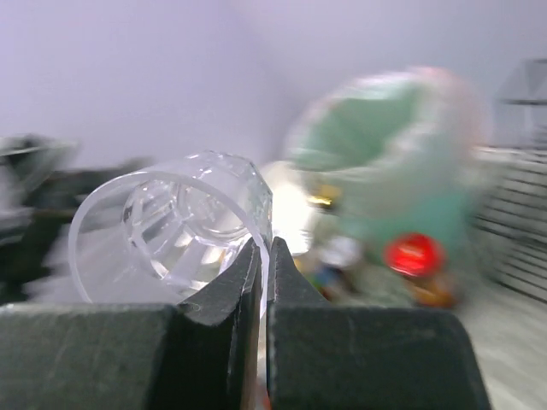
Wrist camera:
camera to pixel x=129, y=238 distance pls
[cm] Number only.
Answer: 17.1
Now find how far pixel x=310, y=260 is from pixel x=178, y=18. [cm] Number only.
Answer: 62.5
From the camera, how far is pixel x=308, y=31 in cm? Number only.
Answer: 75.5
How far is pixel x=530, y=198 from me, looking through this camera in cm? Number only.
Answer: 54.4
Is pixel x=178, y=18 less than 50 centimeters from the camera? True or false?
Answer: false
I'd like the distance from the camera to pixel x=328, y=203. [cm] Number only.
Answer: 41.5
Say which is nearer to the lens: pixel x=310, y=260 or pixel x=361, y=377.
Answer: pixel x=361, y=377
